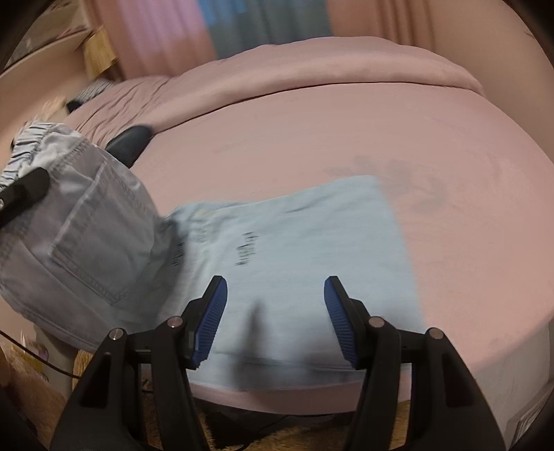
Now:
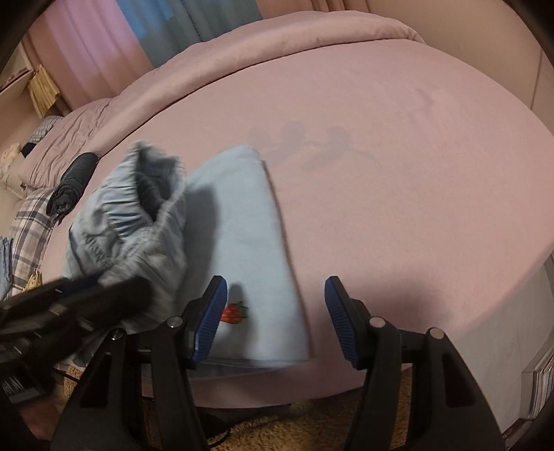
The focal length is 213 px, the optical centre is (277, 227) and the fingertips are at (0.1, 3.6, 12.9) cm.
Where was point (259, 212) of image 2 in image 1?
[386, 241]
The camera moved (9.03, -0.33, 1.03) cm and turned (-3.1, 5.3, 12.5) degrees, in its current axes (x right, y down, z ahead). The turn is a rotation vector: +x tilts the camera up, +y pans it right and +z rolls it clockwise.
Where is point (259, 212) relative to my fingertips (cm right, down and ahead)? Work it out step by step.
Same point in image 1: (386, 241)
Lens distortion: too large to triangulate
Estimated depth: about 16.1 cm
Right of the camera = (x - centre x) * depth / focal length = (259 - 277) * 16.1 / 213 = -1.4 cm
Down from the camera = (y - centre y) * depth / focal length = (212 - 227) * 16.1 / 213 = -1.1 cm
Offset = (right, down, depth) - fingertips = (-1.4, -1.1, 16.1) - (0.1, 3.6, 12.9) = (-1.5, -4.7, 3.2) cm
Is that point where the fingertips would close? no
